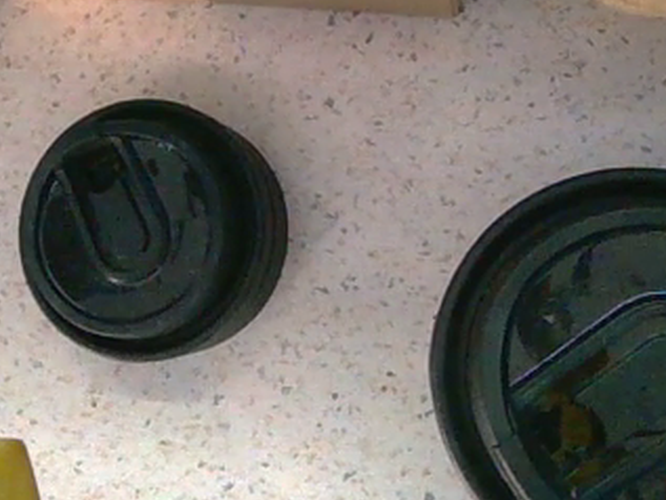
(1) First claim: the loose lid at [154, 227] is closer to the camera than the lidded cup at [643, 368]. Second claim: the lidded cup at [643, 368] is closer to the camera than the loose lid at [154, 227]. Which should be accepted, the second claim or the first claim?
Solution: The second claim
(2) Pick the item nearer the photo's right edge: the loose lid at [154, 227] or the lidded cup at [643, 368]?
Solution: The lidded cup
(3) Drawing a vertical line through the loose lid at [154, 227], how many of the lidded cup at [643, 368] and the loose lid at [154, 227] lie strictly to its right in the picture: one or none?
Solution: One
